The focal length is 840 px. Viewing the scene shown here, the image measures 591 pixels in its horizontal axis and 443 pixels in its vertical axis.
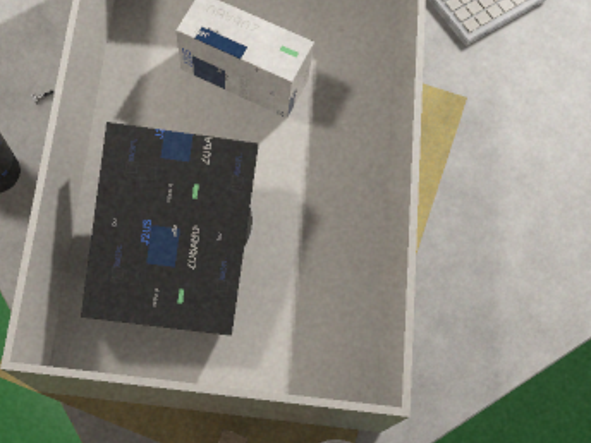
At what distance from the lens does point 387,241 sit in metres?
1.029

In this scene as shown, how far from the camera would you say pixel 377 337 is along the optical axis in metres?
1.015

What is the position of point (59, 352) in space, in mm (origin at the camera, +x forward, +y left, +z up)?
(983, 281, -157)

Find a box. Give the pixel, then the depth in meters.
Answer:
(244, 54), 1.015 meters

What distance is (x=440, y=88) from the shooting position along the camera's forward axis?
113.2 centimetres

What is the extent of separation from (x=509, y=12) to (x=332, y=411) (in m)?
0.612

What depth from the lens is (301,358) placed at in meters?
1.001

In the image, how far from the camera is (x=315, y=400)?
82.1cm

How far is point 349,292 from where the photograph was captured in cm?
103.1

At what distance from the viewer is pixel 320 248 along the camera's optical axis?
1046 mm

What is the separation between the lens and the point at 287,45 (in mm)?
1023

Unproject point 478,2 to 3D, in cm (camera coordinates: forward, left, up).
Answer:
(116.1, -24.1, 29.3)
